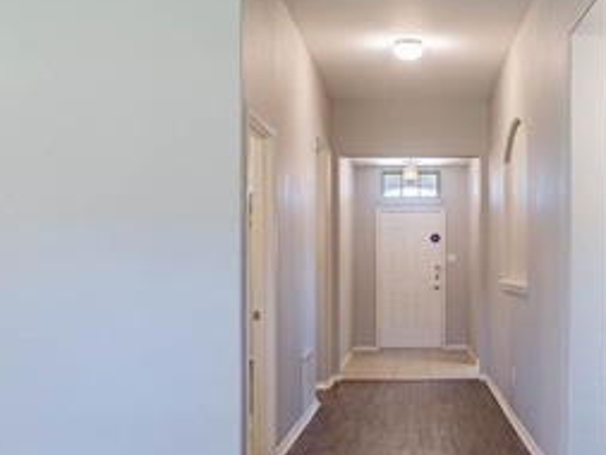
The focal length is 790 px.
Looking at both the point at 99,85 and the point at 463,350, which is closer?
the point at 99,85

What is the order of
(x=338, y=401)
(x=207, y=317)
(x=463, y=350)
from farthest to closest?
(x=463, y=350), (x=338, y=401), (x=207, y=317)

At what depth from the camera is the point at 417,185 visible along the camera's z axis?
10926 mm

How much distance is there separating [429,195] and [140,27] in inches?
284

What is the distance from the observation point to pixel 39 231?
4150 mm

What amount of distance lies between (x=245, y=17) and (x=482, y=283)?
4.68 metres

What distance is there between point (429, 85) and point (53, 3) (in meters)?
3.88

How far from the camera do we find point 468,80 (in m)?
7.09

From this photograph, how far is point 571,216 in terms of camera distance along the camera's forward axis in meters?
3.63

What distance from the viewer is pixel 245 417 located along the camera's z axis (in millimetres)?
3991

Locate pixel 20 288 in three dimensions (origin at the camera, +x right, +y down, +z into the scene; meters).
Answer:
(-1.32, 0.32, 4.15)

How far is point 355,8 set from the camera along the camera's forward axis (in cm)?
532

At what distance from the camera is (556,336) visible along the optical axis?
13.1 ft

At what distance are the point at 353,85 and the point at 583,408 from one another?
450 cm

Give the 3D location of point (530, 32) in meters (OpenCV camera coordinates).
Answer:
(1.46, -1.24, 5.05)

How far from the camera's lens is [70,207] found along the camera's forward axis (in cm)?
414

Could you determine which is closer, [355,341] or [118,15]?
[118,15]

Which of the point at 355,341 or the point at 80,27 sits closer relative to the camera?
the point at 80,27

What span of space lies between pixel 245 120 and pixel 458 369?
537cm

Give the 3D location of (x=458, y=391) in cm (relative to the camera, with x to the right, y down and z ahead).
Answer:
(146, 154, 724)

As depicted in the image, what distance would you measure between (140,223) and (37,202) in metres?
0.50

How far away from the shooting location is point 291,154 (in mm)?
5559

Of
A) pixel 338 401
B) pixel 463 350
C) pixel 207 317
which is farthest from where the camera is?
pixel 463 350
